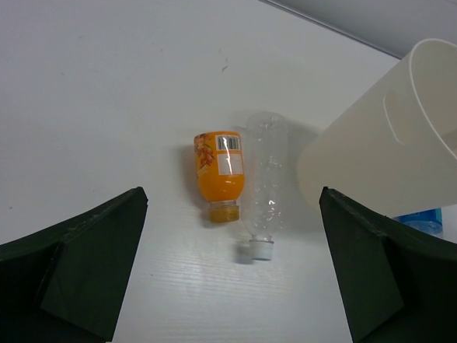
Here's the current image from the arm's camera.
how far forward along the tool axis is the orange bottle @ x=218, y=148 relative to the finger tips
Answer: approximately 0.171 m
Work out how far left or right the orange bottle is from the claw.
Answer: 0.027 m to the left
